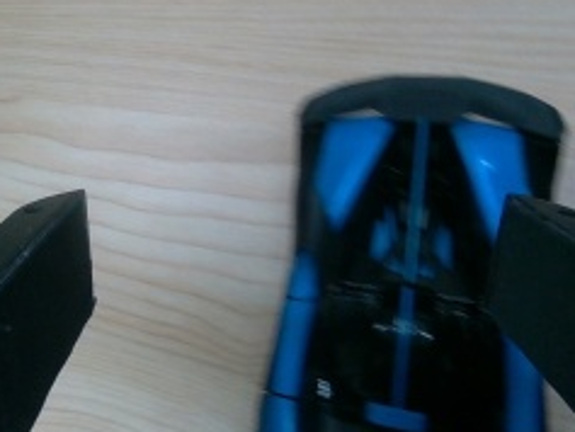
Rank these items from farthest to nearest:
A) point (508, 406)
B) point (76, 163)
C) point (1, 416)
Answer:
point (76, 163), point (508, 406), point (1, 416)

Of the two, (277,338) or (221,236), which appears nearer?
(277,338)

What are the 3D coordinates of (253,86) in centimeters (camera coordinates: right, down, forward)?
(-1.3, -4.9, 19.8)

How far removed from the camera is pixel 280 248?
0.17 m

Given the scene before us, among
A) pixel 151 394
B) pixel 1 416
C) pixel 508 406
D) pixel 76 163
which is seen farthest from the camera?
pixel 76 163

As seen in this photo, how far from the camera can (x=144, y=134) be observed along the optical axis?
0.646ft

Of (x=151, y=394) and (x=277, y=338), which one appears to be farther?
(x=151, y=394)

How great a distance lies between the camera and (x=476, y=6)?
0.641ft

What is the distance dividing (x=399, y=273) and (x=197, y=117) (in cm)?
10.2

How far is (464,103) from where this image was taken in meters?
0.14

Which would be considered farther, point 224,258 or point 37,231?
point 224,258

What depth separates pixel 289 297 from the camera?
0.462 ft

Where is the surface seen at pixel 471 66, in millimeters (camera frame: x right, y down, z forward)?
(63, -51, 186)

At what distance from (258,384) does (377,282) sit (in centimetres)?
5.1

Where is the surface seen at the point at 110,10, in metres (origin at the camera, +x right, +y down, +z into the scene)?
(-0.079, -0.092, 0.226)

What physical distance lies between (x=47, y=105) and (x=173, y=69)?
0.06m

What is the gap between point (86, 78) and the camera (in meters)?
0.21

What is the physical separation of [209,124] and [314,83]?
4.1 centimetres

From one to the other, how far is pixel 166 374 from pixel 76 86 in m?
0.13

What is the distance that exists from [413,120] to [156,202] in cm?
9.2

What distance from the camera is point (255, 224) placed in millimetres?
175

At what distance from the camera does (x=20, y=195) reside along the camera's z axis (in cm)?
19.5

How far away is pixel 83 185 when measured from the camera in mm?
192
